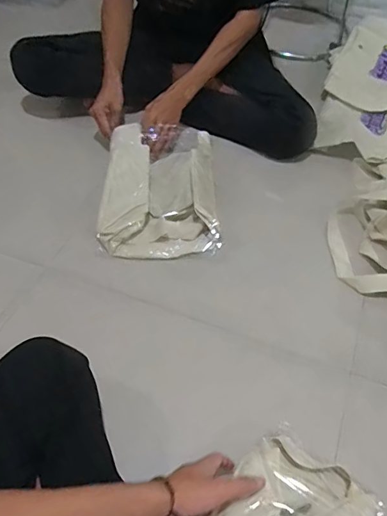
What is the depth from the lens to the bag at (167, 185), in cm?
91.3
